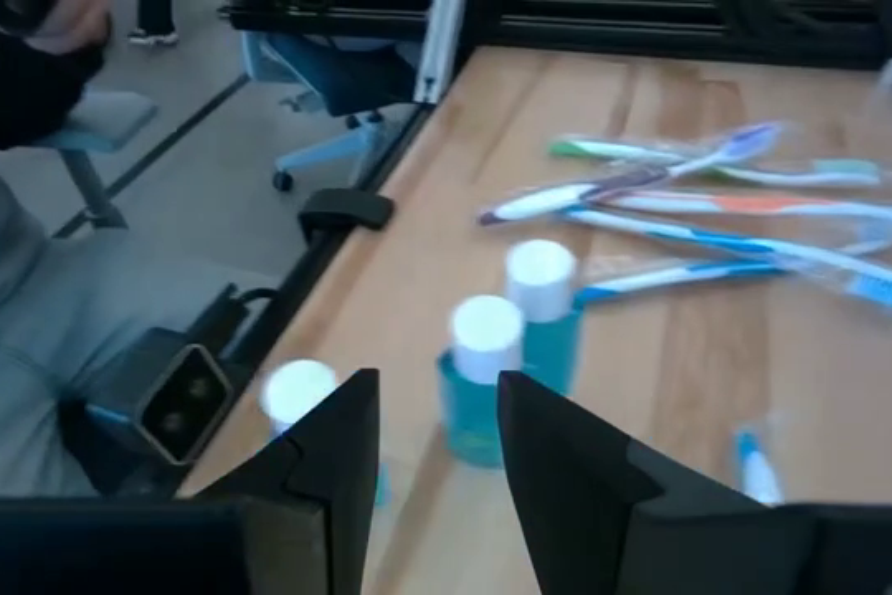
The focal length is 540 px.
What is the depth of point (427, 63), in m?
0.438
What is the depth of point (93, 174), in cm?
76.6
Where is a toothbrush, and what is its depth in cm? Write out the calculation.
Location: (754, 139)
Edge pixels: (479, 221), (779, 133)
Span in pixels = √((779 - 479)² + (221 - 133)²) = 313 px
True span ≈ 18.6 cm
Depth = focal length × true span / span in pixels = 540 × 18.6 / 313 = 32.1 cm
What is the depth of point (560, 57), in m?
0.465
